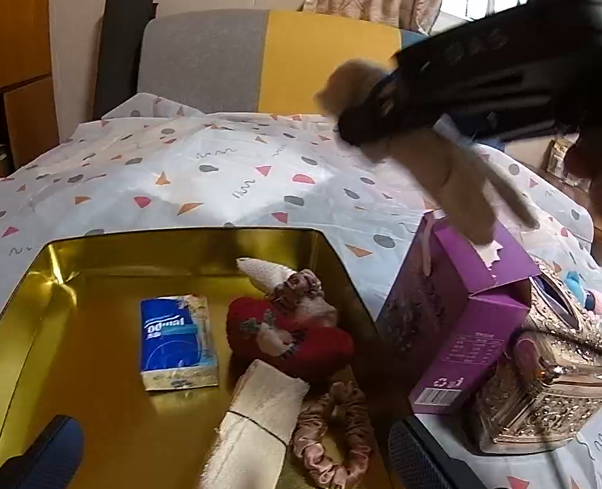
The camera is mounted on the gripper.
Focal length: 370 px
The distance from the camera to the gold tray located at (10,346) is 21.2 cm.
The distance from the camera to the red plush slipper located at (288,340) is 25.0 cm.
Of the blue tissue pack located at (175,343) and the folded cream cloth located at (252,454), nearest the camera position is the folded cream cloth.
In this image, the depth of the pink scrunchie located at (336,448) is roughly 22.2 cm.
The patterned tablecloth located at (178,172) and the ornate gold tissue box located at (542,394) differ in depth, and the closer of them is the ornate gold tissue box.
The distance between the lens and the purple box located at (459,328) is 21.4 cm.
